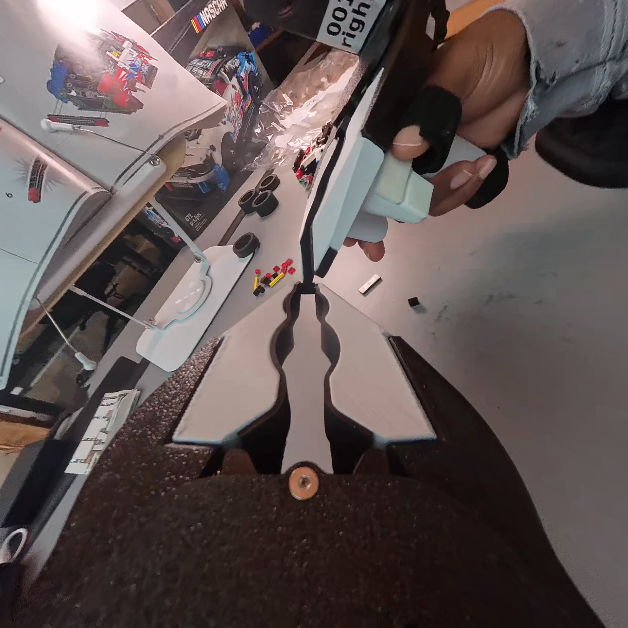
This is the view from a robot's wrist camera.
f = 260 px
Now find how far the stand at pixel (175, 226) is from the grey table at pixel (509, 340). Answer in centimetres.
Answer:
42.1 cm
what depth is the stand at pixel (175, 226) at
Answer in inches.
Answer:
15.2 in
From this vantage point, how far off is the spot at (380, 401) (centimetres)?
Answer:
7.3 cm
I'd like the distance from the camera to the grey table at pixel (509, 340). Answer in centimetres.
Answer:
17.6 cm
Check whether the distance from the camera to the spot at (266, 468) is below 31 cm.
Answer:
yep
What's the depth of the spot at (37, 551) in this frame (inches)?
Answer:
11.9 in
